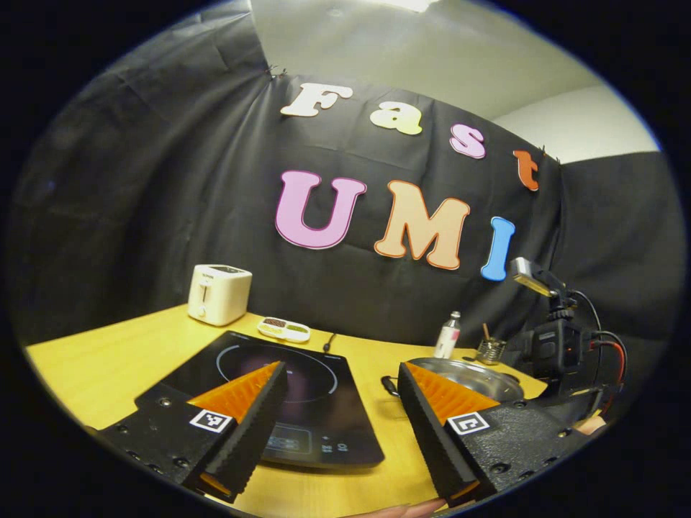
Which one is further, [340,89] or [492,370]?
[340,89]

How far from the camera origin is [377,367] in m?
0.527

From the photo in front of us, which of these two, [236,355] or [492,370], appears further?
[492,370]

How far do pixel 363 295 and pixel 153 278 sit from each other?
763 mm

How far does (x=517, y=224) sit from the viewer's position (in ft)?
2.638

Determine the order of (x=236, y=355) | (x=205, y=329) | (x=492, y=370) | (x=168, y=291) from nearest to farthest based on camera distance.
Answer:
1. (x=236, y=355)
2. (x=492, y=370)
3. (x=205, y=329)
4. (x=168, y=291)

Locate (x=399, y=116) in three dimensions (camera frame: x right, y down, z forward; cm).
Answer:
(24.1, -71.9, 81.8)

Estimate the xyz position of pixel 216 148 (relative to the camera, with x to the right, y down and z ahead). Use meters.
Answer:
(-0.521, -0.510, 0.720)

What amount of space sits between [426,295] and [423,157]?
0.619 metres

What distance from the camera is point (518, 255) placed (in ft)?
2.633

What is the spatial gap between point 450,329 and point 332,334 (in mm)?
405

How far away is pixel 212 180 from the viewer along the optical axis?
74.8cm

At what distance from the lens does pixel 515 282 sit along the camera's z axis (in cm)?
76.7

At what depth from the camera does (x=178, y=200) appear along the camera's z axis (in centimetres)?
62.9

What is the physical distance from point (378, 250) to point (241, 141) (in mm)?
776

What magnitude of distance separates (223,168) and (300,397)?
906 millimetres

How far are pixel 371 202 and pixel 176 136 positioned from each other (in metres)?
0.765

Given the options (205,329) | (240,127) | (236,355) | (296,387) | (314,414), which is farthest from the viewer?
(240,127)

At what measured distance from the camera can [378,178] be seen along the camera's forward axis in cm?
80.7

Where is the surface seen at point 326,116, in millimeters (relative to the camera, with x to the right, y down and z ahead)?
(-81, -693, 807)

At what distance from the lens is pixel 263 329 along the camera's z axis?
1.973 feet

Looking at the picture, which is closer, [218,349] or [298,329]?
[218,349]

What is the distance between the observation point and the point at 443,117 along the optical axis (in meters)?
0.822
